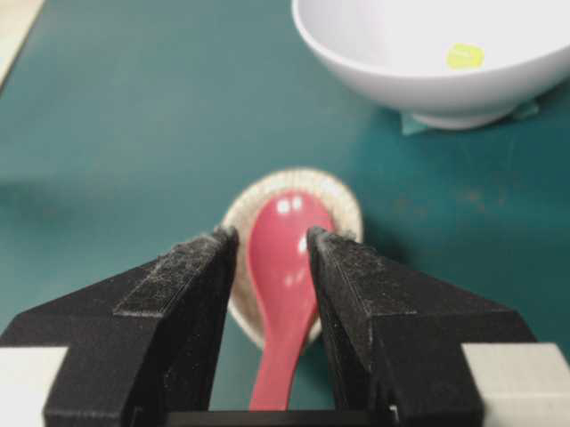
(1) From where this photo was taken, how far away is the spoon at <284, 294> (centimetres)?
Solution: 22.8
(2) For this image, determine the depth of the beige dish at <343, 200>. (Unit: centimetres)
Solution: 24.2
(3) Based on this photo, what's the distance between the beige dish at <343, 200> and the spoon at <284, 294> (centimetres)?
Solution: 4.7
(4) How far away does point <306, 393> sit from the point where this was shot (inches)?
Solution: 8.8
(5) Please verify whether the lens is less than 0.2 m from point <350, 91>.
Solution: no
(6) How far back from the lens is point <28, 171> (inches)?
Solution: 14.5
